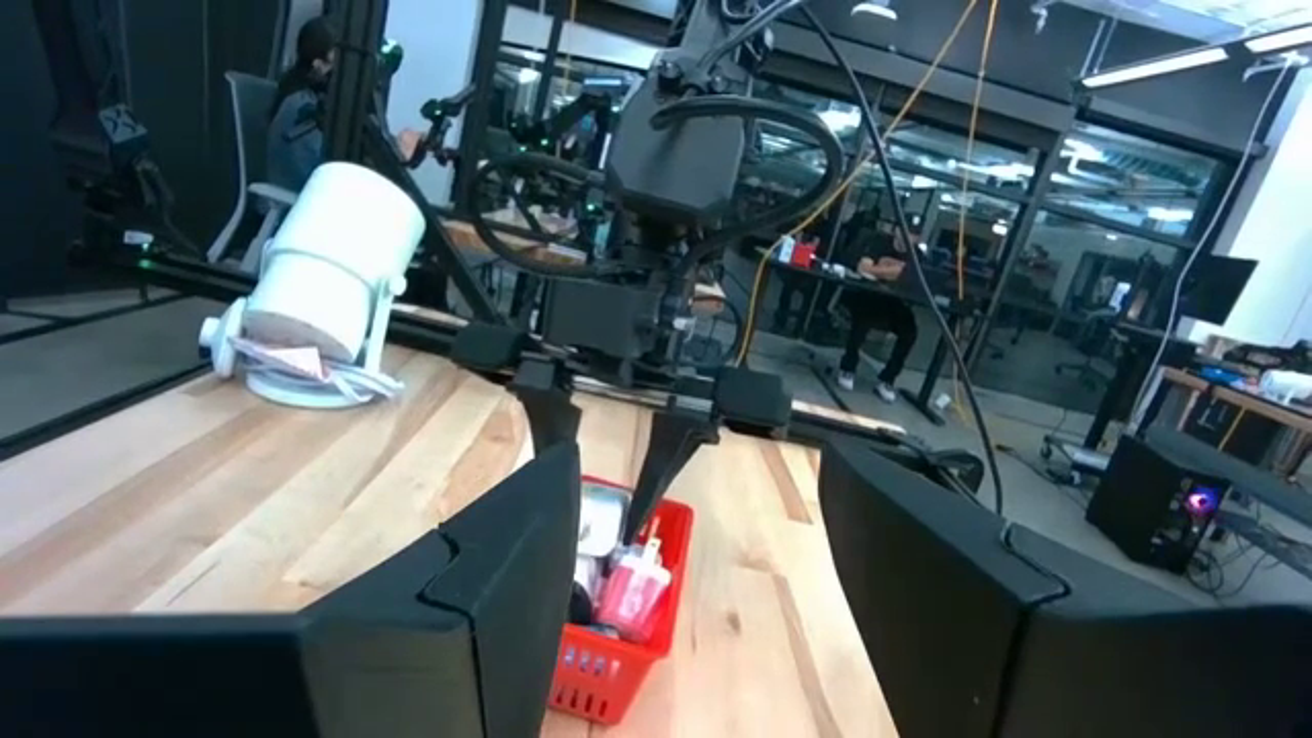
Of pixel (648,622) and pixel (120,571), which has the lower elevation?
It's pixel (120,571).
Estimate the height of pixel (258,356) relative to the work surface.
Its height is 0.041m.
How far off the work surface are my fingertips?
I'd estimate 0.212m.
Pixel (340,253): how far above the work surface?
Its height is 0.130m.
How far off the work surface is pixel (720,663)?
It's 0.000m up.
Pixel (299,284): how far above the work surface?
It's 0.102m up.
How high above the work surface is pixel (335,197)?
Its height is 0.168m.
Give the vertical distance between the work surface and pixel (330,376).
It's 0.034m up.
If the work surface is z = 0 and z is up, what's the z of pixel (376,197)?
Its height is 0.175m.
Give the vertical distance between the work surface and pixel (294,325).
Its height is 0.074m.
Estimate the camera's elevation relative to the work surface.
It's 0.256m up.
